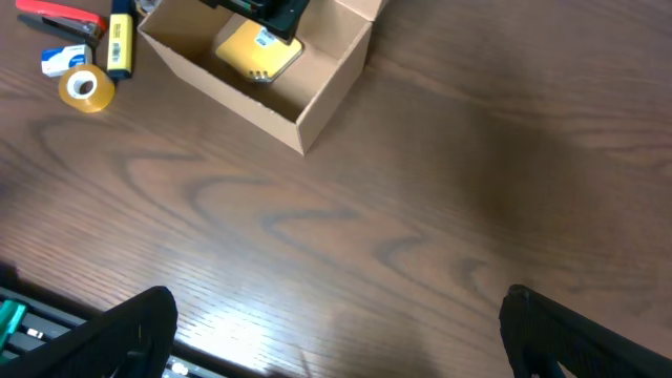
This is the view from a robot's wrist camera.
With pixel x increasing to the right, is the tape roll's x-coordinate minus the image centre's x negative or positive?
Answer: negative
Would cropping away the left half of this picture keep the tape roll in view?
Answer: no
